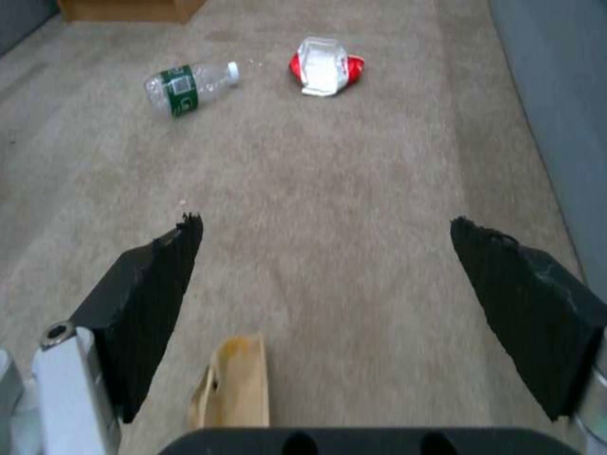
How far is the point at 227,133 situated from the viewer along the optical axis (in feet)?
1.850

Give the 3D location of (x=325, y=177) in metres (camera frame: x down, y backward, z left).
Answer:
(-0.060, -0.483, -0.033)

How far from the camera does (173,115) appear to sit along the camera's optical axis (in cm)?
60.7

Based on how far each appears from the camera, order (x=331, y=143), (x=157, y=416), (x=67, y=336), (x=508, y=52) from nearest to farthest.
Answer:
(x=67, y=336)
(x=157, y=416)
(x=331, y=143)
(x=508, y=52)

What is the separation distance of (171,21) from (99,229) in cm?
61.8

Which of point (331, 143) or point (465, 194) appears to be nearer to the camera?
point (465, 194)

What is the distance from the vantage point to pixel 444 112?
55.6 centimetres

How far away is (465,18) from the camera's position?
764mm

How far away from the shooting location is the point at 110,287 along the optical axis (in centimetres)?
7.7

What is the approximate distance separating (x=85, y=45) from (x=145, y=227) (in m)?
0.637

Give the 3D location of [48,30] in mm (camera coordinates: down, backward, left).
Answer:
(-437, -894, 750)

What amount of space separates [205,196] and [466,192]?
0.390m

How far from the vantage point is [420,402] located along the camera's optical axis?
30.1 cm

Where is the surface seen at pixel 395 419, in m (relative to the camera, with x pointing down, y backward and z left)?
(0.138, -0.294, -0.087)

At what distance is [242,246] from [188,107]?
0.299m

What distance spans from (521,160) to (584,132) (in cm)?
11.3

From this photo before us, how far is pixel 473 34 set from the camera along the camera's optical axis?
28.16 inches

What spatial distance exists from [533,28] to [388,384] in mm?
503

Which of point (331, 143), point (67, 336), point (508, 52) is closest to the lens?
point (67, 336)

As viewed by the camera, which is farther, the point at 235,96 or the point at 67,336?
the point at 235,96

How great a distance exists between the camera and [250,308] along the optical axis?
36.7 centimetres

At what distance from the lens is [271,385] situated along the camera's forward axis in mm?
319

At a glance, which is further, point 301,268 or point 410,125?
point 410,125
